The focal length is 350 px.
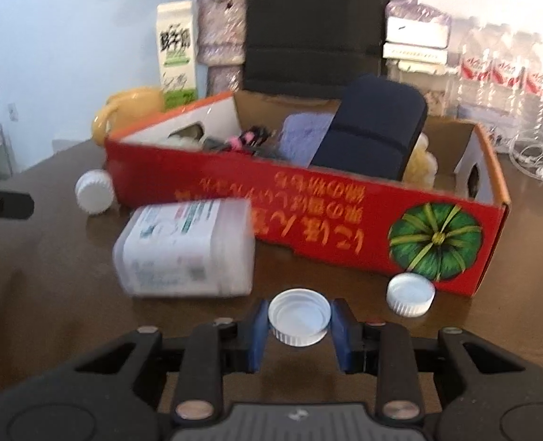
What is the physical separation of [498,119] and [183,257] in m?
0.523

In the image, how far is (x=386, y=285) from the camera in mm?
222

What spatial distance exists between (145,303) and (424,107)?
0.864 feet

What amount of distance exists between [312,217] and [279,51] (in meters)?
0.474

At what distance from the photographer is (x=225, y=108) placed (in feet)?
1.491

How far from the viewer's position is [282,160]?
1.021 feet

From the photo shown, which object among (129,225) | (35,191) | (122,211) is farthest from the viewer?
(35,191)

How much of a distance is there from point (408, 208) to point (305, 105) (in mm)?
271

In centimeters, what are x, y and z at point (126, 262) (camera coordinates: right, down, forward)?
(-8.7, 2.5, 19.6)

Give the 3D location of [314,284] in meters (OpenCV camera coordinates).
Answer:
(0.028, 0.042, 0.227)

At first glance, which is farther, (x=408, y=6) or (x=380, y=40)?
(x=380, y=40)

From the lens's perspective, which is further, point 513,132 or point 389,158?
point 513,132

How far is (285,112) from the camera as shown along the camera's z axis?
444mm

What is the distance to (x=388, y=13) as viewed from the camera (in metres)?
0.454

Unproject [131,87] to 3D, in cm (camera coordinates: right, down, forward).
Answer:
(-41.5, -38.6, 91.8)

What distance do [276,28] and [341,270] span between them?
512 mm

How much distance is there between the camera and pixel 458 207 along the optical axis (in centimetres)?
18.0

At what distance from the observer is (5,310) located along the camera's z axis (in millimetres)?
201

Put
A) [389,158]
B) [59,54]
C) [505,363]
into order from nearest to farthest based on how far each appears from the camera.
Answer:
[505,363] → [389,158] → [59,54]

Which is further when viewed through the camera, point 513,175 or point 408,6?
point 408,6

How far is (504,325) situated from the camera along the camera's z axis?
0.591 feet

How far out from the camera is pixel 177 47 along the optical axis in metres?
0.612

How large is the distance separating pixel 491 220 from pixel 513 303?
7.3cm
